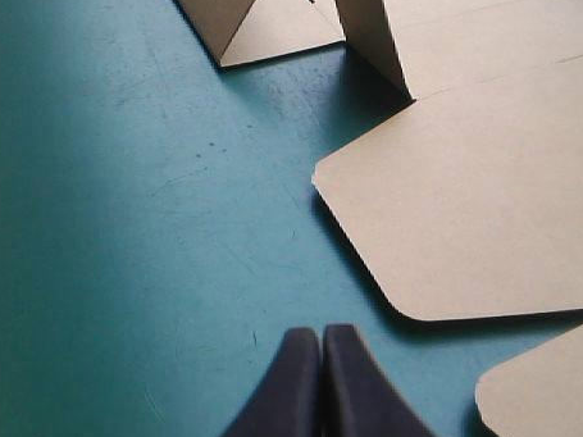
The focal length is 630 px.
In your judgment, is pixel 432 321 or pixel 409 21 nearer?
pixel 432 321

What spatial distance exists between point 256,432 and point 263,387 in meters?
0.01

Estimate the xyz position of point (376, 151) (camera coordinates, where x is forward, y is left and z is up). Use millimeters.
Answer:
(405, -55, 43)

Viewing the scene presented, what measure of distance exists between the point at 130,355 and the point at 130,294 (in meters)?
0.04

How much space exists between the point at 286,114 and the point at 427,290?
16.8 centimetres

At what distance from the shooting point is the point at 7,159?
0.40 metres

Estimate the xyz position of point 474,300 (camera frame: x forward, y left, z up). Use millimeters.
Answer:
(326, -95, -42)

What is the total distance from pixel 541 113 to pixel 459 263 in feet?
0.51

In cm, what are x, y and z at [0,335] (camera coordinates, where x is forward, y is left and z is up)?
(31.3, 13.9, -5.6)

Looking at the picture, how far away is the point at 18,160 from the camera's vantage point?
398mm

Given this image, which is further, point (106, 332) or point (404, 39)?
point (404, 39)

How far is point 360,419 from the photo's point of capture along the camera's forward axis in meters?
0.08

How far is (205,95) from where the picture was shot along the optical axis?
1.468 feet

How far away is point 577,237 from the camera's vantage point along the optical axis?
35.5 cm

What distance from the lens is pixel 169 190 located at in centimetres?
38.2

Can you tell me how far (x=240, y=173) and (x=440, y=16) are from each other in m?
0.25

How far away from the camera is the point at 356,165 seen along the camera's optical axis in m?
0.40

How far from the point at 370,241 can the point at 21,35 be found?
32.7 cm

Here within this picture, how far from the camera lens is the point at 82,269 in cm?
34.1

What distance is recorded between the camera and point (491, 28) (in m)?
0.51
